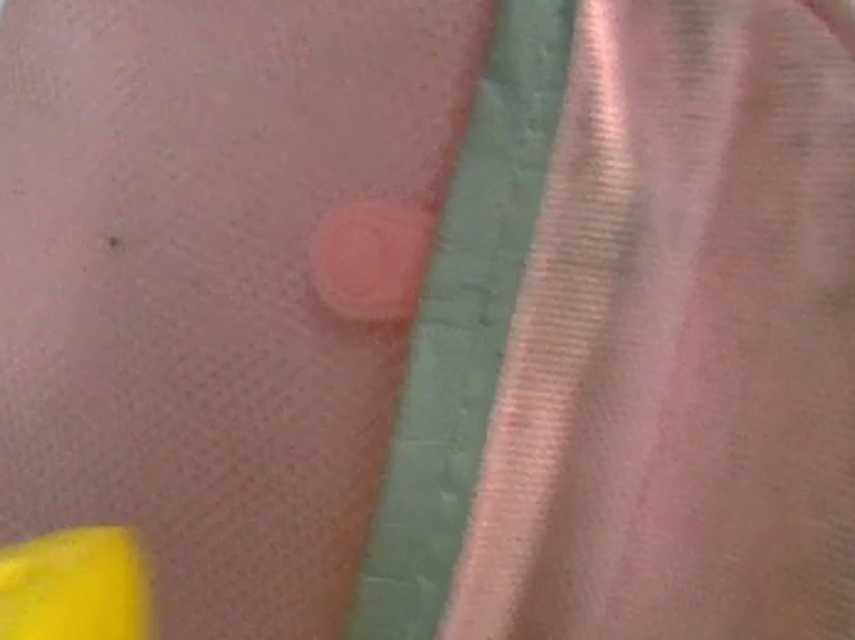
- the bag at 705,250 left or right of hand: right
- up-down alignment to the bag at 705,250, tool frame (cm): up 3.0
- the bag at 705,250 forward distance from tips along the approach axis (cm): 1.2
